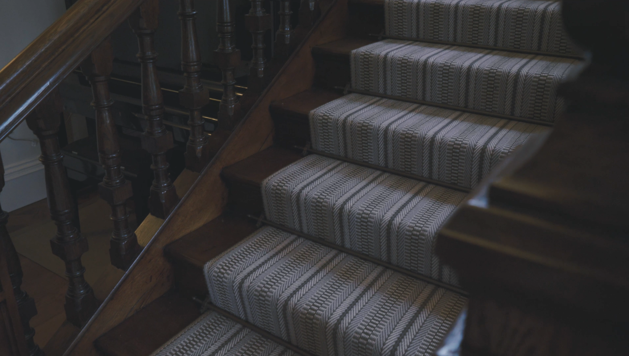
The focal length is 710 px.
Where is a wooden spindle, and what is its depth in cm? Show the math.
Pixel: (62, 209)
Endpoints: (43, 99), (81, 324)
Size in pixels = sqrt((81 - 43)**2 + (324 - 99)**2) = 228 px
Physical size ~ 61.4 cm
Distance = focal length * physical size / size in pixels = 710 * 61.4 / 228 = 191.2 cm
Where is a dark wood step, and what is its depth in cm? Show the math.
Pixel: (204, 250)
Endpoints: (175, 280), (239, 215)
Size in pixels = sqrt((239 - 175)**2 + (280 - 215)**2) = 91 px
Physical size ~ 27.9 cm
Distance = focal length * physical size / size in pixels = 710 * 27.9 / 91 = 217.7 cm
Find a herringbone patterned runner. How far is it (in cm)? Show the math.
Pixel: (416, 137)
Endpoints: (310, 124), (544, 129)
Size in pixels = sqrt((544 - 310)**2 + (129 - 124)**2) = 234 px
Physical size ~ 70.3 cm
Distance = focal length * physical size / size in pixels = 710 * 70.3 / 234 = 213.3 cm
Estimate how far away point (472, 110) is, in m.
2.209
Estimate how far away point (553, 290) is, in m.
0.936
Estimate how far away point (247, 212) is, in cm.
228.2
